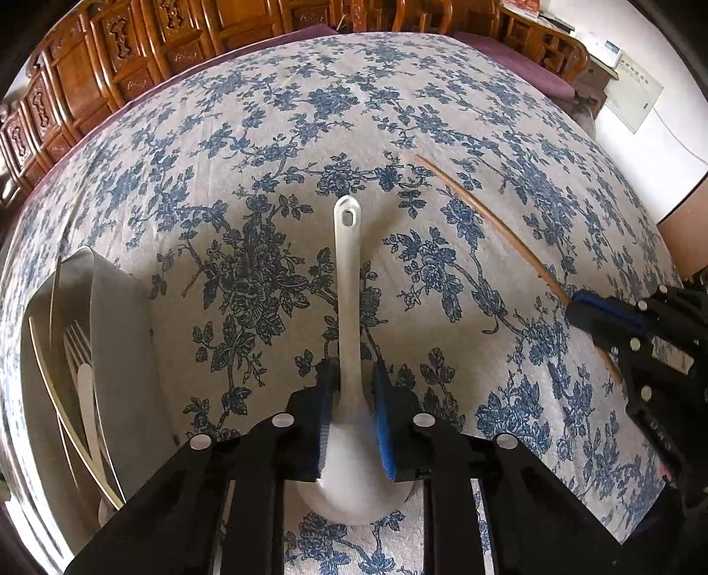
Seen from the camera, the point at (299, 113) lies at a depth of 21 cm.
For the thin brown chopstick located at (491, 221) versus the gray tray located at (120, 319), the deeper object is the thin brown chopstick.
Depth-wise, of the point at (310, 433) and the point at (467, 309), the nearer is the point at (310, 433).
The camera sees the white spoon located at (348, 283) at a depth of 14 cm.
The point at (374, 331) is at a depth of 14 cm.
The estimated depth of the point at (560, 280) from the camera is 15 cm.
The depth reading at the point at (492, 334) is 14 cm.
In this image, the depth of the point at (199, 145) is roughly 20 cm.
